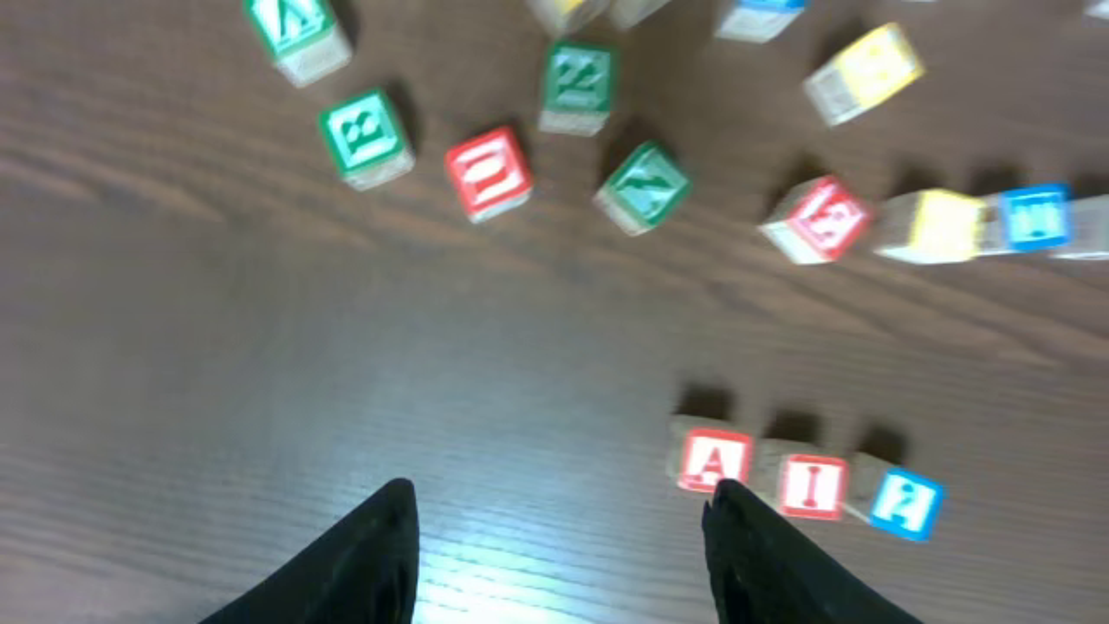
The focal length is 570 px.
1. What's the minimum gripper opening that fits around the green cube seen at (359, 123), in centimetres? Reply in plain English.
Width-wise, the green cube seen at (359, 123) comes in at 3.3 centimetres.
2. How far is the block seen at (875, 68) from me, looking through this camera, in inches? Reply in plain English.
The camera sees the block seen at (875, 68) at a depth of 10.3 inches.
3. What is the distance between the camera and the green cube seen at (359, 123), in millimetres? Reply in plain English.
The green cube seen at (359, 123) appears at a camera distance of 244 millimetres.
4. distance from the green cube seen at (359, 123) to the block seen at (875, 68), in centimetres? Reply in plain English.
In the real scene, the green cube seen at (359, 123) and the block seen at (875, 68) are separated by 23.9 centimetres, point to point.
